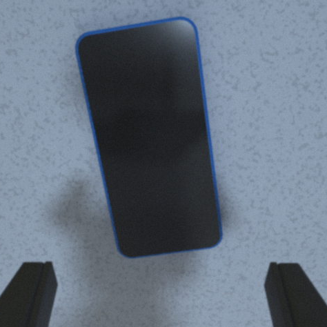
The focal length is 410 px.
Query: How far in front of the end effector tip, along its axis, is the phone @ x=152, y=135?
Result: 13 cm
